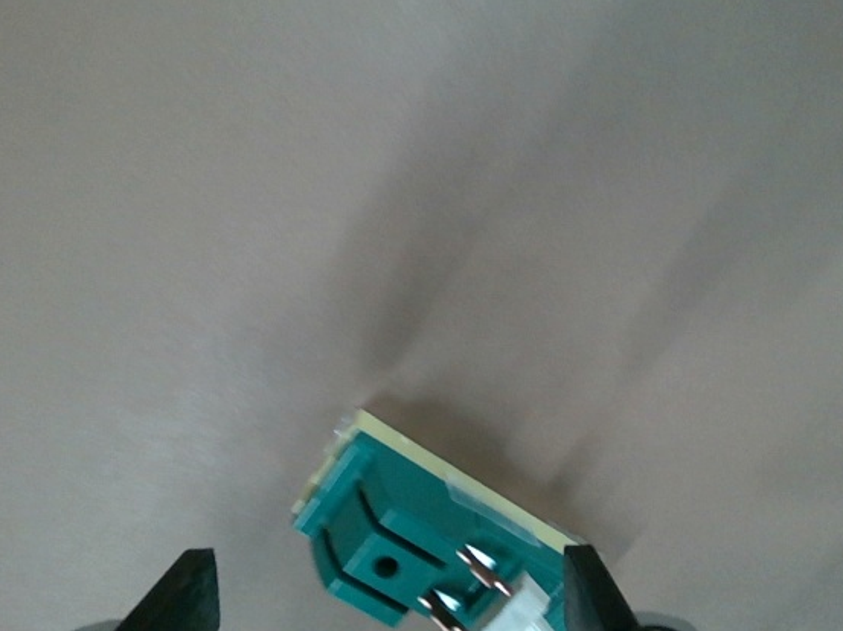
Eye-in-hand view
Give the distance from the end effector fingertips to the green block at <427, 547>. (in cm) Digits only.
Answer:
3.0
